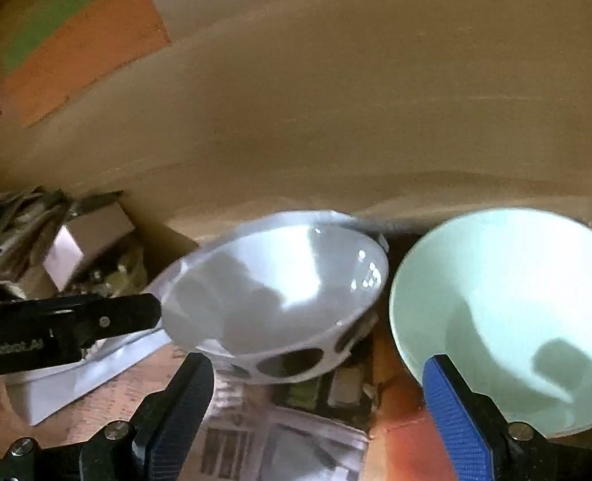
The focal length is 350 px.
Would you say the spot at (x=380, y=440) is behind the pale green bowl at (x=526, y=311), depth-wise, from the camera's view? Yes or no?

No.

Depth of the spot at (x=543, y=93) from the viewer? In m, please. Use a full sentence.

The spot at (x=543, y=93) has a depth from the camera of 0.176 m.

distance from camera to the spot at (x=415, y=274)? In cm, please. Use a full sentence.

The camera sees the spot at (x=415, y=274) at a depth of 19.2 cm.

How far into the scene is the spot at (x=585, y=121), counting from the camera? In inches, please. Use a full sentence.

From the lens, the spot at (x=585, y=121) is about 6.8 in away.

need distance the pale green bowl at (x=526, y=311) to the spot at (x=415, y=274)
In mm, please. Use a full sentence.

As the crow flies, the pale green bowl at (x=526, y=311) to the spot at (x=415, y=274) is 85 mm.

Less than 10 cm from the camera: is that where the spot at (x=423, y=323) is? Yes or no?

No.

